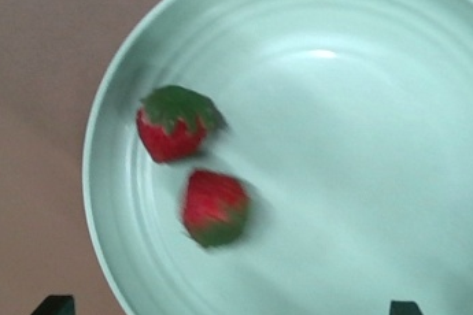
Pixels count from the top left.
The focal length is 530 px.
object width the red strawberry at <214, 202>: 2.8 centimetres.
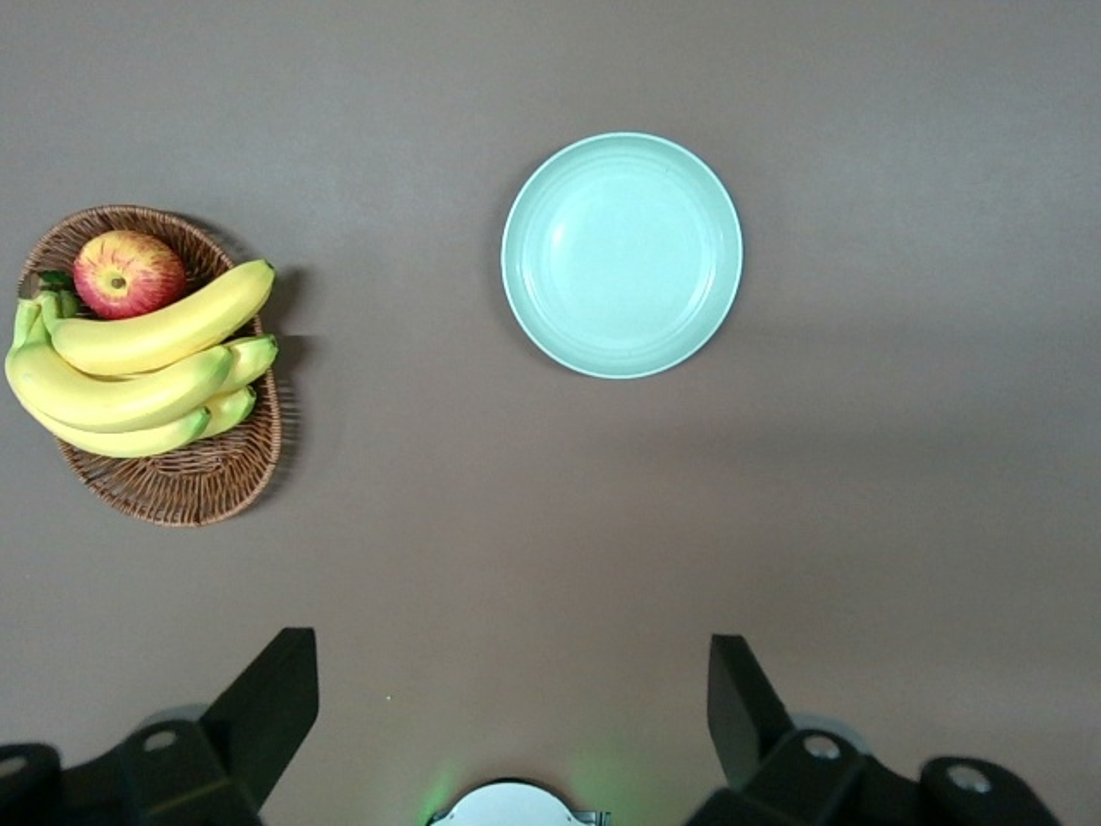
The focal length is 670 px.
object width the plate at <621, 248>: 19.9 centimetres.
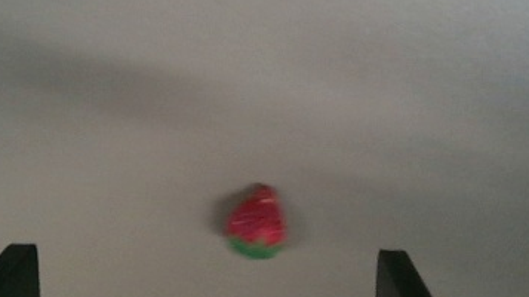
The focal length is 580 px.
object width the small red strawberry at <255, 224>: 3.0 centimetres.
